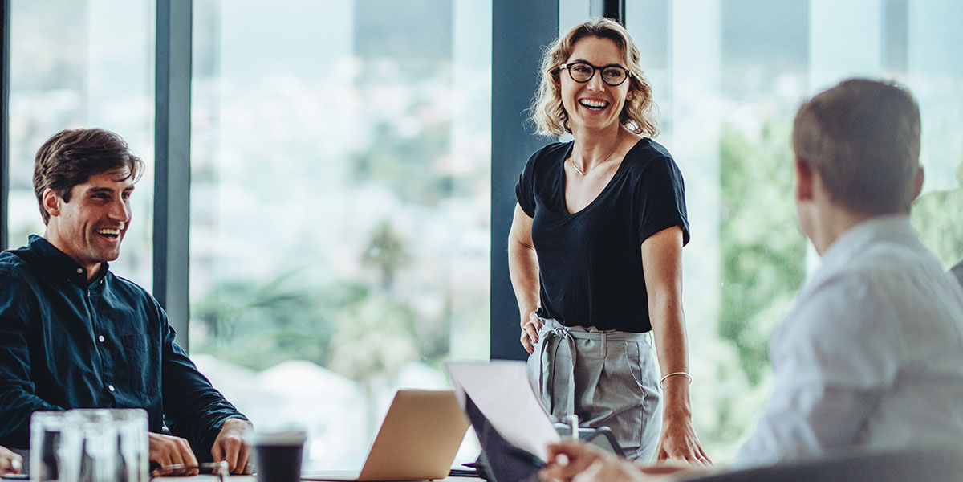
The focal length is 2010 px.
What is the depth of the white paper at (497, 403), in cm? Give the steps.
Opposite edges: (446, 363), (547, 460)
Physical span ≈ 22.3 cm
Span in pixels = √((547 - 446)² + (460 - 363)²) = 140 px
Distance = focal length · physical span / span in pixels = 2010 · 22.3 / 140 = 320.2 cm
